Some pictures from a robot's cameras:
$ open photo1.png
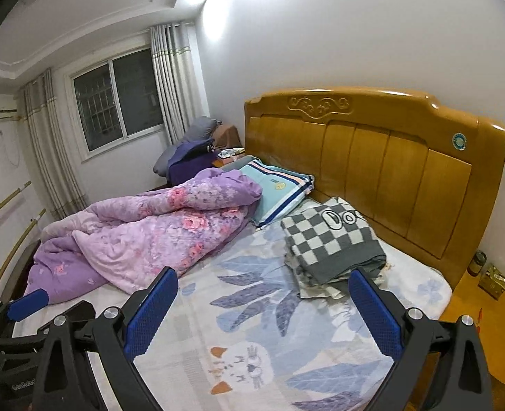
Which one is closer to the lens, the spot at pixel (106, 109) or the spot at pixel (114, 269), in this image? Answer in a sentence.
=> The spot at pixel (114, 269) is closest.
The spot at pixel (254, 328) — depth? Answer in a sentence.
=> I'd say 0.59 m.
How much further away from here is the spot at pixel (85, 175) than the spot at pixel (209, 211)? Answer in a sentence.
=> I'd say 1.83 m.
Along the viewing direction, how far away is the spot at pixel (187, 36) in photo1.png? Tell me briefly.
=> Estimated at 2.47 m.
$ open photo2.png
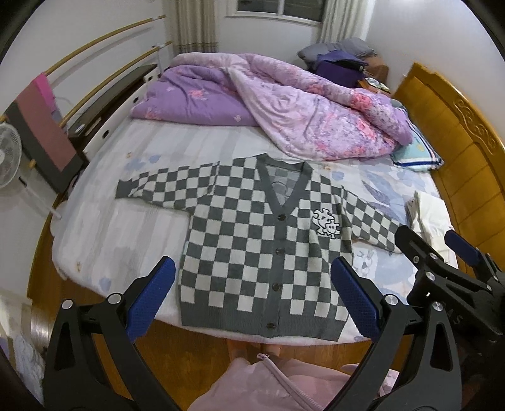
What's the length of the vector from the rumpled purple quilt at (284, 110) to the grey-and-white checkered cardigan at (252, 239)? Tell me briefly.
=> roughly 0.63 m
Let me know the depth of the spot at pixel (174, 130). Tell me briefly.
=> About 0.90 m.
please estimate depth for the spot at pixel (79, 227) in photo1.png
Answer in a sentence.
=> The spot at pixel (79, 227) in photo1.png sits about 1.26 m away.
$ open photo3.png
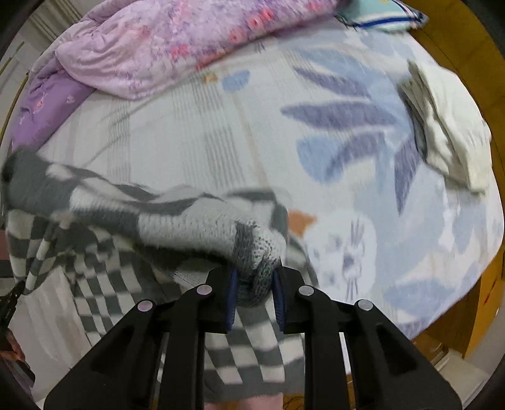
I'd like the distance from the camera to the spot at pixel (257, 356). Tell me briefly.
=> Depth: 0.25 m.
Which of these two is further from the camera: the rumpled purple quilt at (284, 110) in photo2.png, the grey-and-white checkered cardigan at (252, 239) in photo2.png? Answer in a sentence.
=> It would be the rumpled purple quilt.
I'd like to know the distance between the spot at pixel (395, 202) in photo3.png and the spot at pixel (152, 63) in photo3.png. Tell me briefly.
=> ~0.57 m
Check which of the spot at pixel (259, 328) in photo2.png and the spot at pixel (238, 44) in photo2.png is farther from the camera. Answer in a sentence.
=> That would be the spot at pixel (238, 44) in photo2.png.
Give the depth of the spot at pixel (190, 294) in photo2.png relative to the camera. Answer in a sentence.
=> It's roughly 0.51 m from the lens.
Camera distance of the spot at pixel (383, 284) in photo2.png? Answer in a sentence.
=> The spot at pixel (383, 284) in photo2.png sits about 0.54 m away.
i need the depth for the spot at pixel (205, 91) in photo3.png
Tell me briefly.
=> 0.33 m.
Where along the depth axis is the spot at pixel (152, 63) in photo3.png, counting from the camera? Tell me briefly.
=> Approximately 0.30 m.
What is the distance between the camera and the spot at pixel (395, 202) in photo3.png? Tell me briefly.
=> 0.27 m.
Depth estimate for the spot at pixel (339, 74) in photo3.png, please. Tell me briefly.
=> 0.31 m, roughly.
